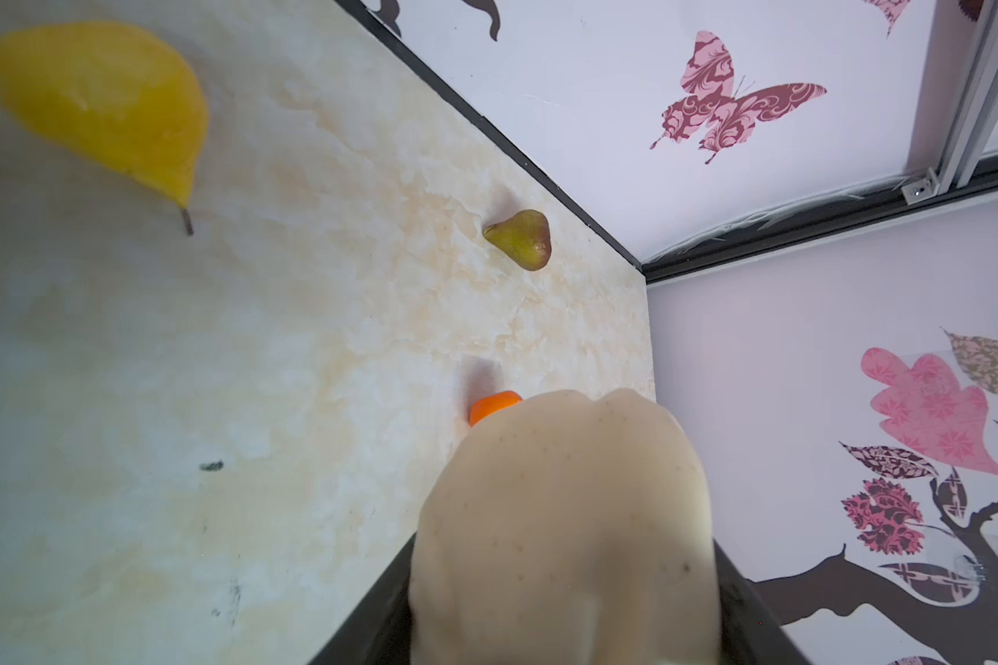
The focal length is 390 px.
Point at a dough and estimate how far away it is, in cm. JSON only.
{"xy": [563, 593], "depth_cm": 6.1}
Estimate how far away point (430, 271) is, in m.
0.30
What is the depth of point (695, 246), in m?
0.72
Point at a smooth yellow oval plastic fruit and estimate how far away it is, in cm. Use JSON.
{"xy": [96, 85], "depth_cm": 13.4}
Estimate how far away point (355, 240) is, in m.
0.26
